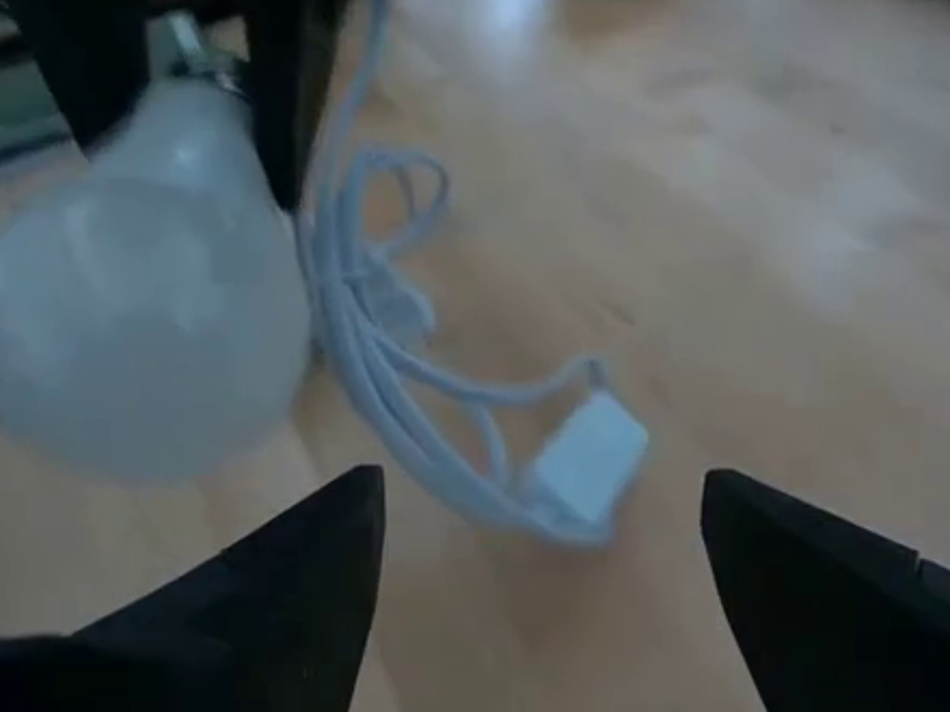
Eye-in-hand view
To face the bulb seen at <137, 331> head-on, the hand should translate seven centimetres to the left and two centimetres up.
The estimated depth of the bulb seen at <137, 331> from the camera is eleven centimetres.
